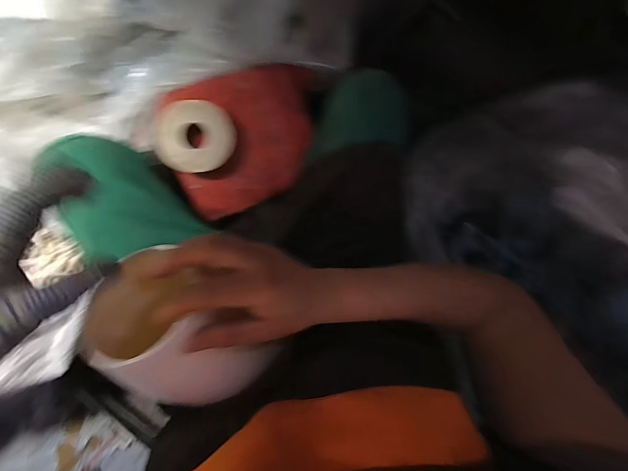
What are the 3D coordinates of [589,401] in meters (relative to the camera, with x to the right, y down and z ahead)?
(0.216, 0.130, 0.242)

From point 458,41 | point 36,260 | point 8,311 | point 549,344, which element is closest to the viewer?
point 8,311

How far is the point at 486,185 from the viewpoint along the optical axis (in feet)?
1.873

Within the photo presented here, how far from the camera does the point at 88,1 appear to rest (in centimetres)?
41.9

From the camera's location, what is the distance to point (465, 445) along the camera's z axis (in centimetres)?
20.4

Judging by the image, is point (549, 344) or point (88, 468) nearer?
point (549, 344)

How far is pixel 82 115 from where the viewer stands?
0.500m

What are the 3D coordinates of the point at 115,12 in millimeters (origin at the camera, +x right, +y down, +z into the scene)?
(-280, -314, 434)

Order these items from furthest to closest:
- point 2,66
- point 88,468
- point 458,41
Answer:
point 458,41, point 88,468, point 2,66

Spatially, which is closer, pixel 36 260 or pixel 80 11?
pixel 80 11

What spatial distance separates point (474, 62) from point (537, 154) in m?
0.475

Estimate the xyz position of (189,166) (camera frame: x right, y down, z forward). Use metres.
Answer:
(-0.174, -0.097, 0.433)

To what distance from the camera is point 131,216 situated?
1.341ft

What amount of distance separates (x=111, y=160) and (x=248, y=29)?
0.840 ft

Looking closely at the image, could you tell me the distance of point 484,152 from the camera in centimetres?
58.2

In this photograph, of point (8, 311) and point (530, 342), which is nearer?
point (8, 311)

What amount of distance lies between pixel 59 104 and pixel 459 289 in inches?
24.61

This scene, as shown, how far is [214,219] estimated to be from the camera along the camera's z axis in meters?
0.492

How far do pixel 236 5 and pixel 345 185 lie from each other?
282 mm

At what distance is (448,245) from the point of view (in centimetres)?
53.4

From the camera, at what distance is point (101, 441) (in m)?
0.649

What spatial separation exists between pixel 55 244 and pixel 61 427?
0.384 metres

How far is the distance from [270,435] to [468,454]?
132 millimetres
